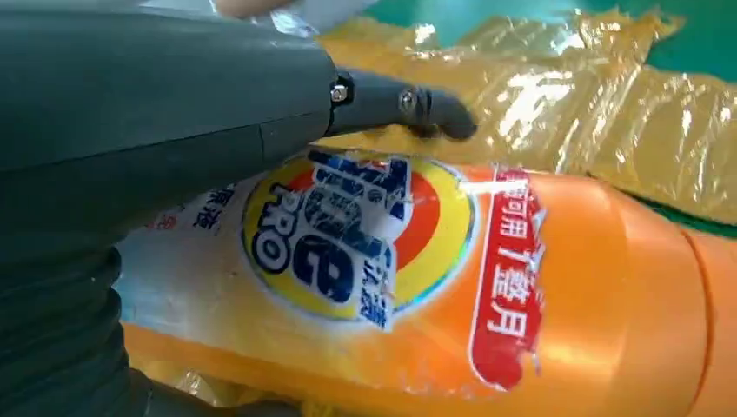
How far away does pixel x=700, y=48 sit from the point where this was shot? Tell me briefly.
Answer:
0.303 metres or so.
